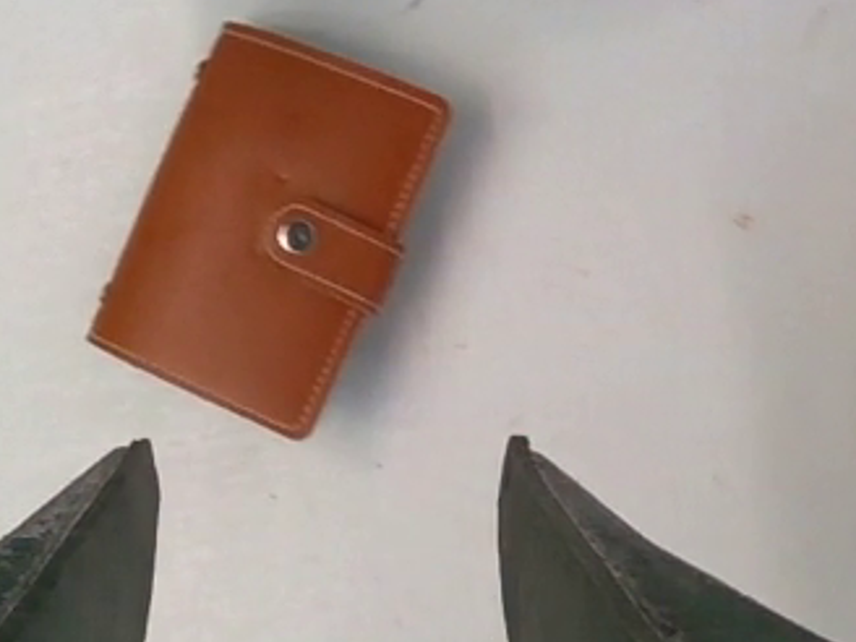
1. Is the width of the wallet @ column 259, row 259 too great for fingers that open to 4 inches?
No
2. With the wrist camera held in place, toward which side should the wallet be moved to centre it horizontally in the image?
Right
